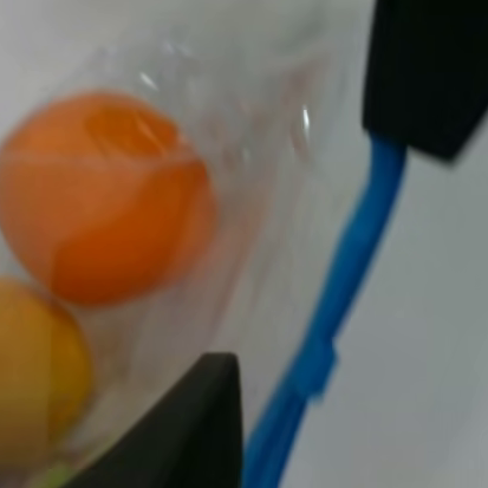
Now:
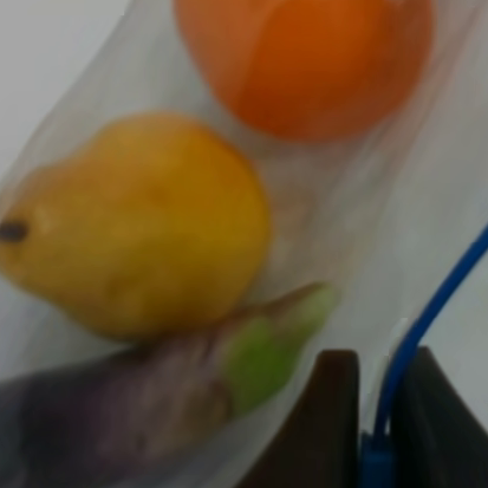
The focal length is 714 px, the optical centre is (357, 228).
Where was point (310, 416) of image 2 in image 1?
on the gripper
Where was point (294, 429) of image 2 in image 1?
on the gripper
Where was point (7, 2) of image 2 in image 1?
out of view
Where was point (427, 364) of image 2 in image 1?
on the gripper
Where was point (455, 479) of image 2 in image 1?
on the gripper
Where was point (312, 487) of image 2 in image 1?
on the gripper
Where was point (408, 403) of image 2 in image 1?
on the gripper
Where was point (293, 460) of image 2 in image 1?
on the gripper
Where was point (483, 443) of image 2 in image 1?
on the gripper
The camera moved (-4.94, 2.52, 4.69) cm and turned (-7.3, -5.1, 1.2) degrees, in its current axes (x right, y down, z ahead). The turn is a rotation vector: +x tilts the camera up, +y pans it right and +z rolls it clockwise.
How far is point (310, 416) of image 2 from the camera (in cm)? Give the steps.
In image 1: it moves with the camera, so can't triangulate
Depth ≈ 9.7 cm
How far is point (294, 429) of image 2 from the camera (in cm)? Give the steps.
In image 1: it moves with the camera, so can't triangulate
Depth ≈ 9.4 cm
